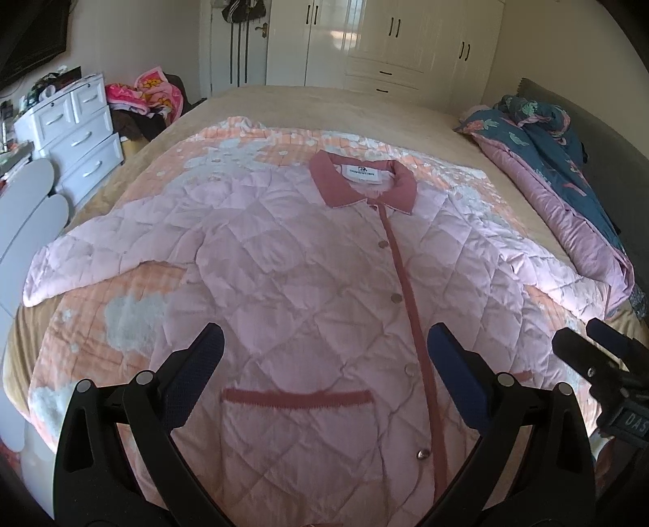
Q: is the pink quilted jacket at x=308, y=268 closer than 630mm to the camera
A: yep
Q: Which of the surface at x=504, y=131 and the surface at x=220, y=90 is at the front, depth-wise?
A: surface at x=504, y=131
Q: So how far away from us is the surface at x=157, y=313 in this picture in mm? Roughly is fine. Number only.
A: 267
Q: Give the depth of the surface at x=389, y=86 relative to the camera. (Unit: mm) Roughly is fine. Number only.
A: 2050
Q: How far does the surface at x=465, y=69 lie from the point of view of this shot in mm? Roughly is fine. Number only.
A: 1755
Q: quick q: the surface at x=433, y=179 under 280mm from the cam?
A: nope
